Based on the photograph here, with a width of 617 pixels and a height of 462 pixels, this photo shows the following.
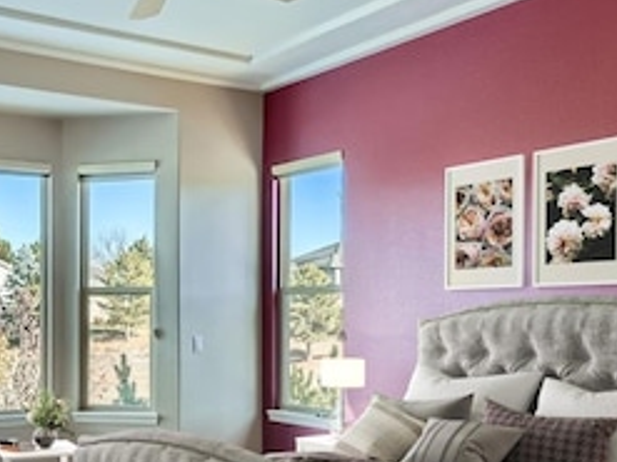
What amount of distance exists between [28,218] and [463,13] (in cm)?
328

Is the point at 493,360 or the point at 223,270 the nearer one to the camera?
the point at 493,360

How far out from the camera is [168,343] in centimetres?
602

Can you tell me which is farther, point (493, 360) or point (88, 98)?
point (88, 98)

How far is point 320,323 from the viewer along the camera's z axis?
19.8 ft

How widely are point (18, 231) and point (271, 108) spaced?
6.83 feet

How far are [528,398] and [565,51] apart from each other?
1.77 metres

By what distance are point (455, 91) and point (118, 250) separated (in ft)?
8.65

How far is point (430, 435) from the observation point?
365 cm

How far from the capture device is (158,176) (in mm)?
6167

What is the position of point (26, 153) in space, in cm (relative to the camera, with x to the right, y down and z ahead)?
(-206, -56, 615)

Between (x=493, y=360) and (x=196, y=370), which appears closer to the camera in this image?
(x=493, y=360)

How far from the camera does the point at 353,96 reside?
19.2 feet

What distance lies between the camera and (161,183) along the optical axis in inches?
242

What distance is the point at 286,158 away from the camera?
6.38 m

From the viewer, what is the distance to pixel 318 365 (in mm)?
6011

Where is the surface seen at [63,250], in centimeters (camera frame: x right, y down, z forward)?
(-183, 15, 624)

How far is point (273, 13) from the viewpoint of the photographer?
5.13m

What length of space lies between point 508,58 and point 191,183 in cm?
231

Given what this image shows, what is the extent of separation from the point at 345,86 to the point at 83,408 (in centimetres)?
294

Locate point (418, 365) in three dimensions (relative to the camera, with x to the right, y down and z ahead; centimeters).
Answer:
(61, 78, 499)
